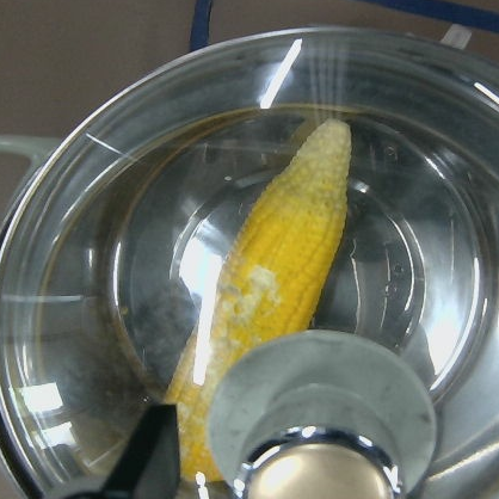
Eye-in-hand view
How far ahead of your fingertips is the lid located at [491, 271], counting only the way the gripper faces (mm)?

102 mm more.

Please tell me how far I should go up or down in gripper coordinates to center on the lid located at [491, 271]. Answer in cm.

Shift 2.1 cm up.

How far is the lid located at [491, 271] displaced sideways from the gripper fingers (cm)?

I'd say 7.6 cm to the right.

